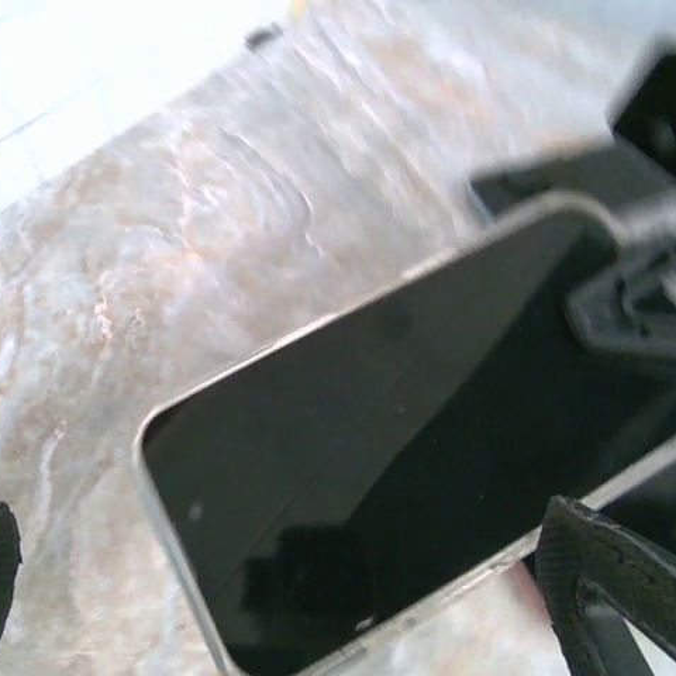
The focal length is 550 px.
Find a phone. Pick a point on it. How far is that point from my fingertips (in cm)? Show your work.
Where the fingertips would meet: at (278, 530), depth ≈ 9.6 cm
Phone: at (345, 479), depth ≈ 13.5 cm
Forward = object depth − fingertip depth = 13.5 − 9.6 = 3.9 cm
Right of the fingertips ≈ 1.7 cm
Down from the fingertips ≈ 0.1 cm
Distance = √(forward² + right² + down²) = √(3.9² + 1.7² + 0.1²) = 4.3 cm
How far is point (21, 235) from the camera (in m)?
0.428
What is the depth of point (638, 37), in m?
0.521
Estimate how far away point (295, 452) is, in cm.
13.7
